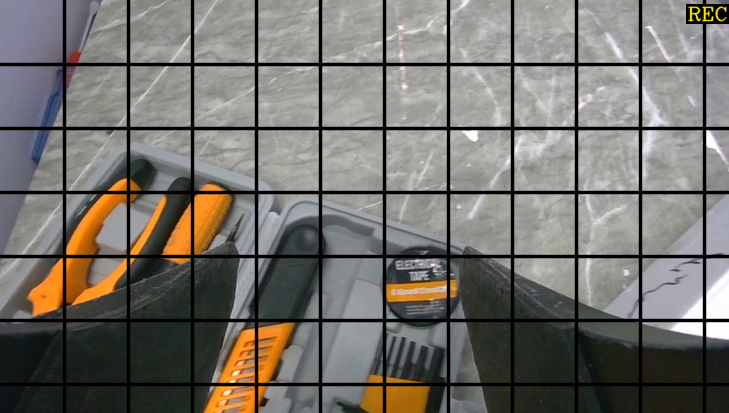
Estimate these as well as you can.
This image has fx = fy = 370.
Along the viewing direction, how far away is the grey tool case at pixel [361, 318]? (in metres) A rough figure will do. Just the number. 0.21
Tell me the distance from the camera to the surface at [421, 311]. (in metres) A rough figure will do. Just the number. 0.21
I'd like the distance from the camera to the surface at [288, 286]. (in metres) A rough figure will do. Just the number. 0.21
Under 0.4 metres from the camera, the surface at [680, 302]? yes
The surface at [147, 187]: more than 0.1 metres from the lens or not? yes
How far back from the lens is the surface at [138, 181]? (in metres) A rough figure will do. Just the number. 0.25
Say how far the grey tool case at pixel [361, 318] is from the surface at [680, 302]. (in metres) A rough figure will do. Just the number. 0.15
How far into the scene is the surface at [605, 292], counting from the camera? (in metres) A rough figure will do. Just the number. 0.23
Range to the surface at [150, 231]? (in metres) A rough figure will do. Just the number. 0.22
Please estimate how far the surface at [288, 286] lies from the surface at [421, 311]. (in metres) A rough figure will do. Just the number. 0.08
